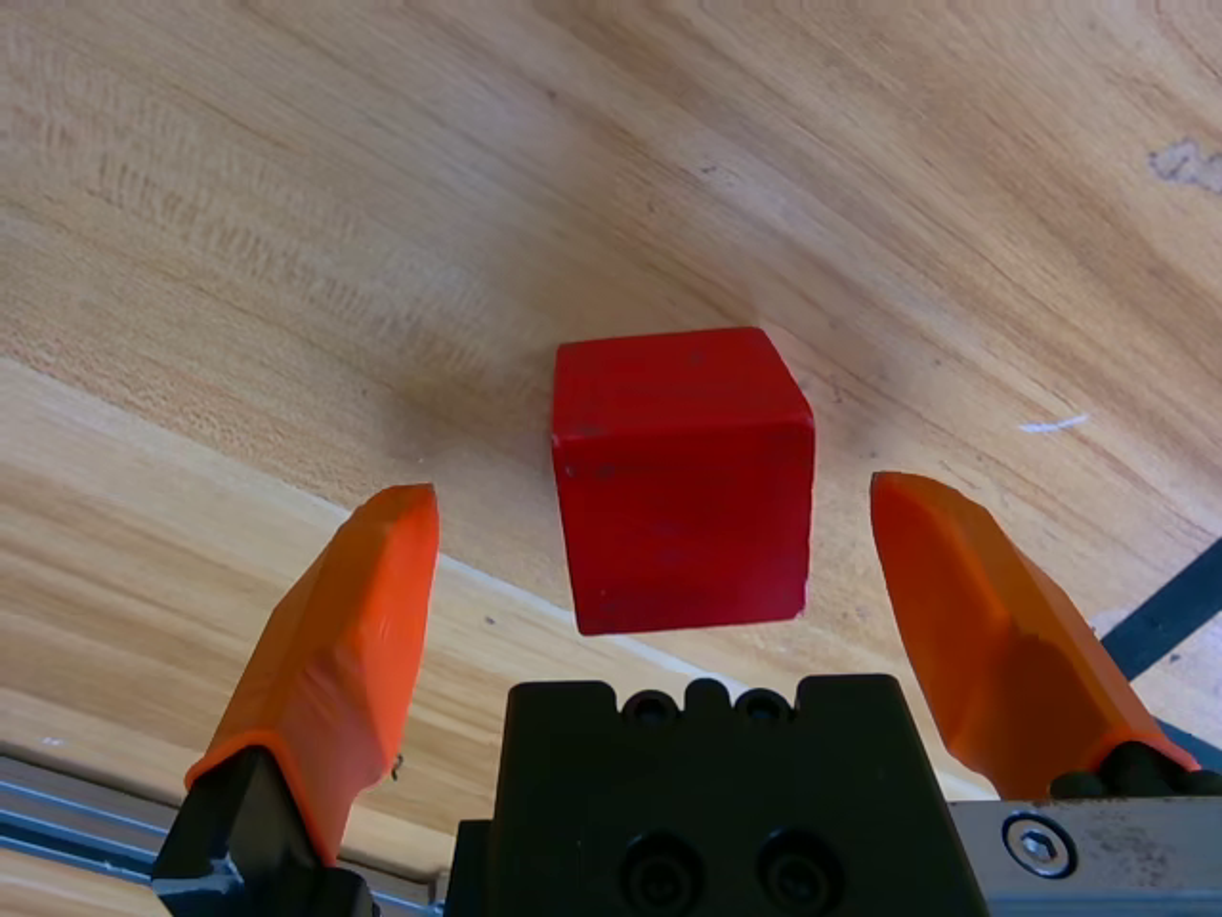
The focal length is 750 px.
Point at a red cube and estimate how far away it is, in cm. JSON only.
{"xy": [680, 430], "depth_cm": 11.1}
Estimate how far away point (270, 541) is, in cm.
16.7
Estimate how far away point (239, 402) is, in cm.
15.0
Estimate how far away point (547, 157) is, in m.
0.13
